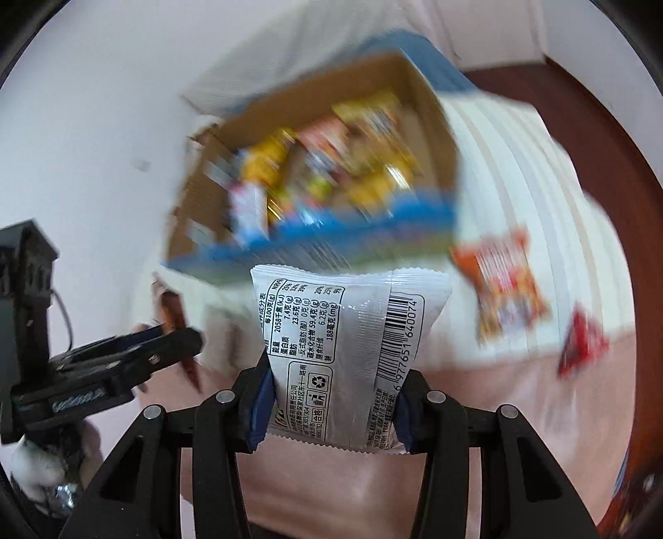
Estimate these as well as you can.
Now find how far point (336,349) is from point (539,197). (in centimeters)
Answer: Close to 29.6 cm.
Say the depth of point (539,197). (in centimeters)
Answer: Point (539,197) sits about 20.9 cm away.
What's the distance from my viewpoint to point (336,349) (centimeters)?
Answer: 8.5 cm or so.
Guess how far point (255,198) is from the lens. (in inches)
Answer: Close to 13.1 in.
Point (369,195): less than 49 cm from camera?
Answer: Yes
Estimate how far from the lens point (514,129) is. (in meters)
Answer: Maybe 0.248 m.
